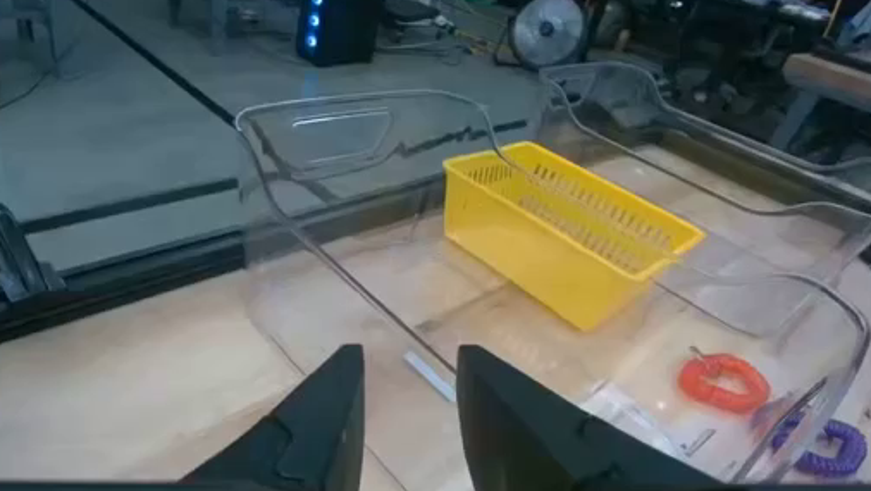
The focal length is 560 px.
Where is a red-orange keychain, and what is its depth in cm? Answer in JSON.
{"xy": [713, 366], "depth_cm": 34.7}
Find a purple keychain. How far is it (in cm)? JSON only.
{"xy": [828, 467], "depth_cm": 29.3}
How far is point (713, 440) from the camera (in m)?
0.302
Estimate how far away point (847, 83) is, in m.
1.516
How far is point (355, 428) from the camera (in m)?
0.083
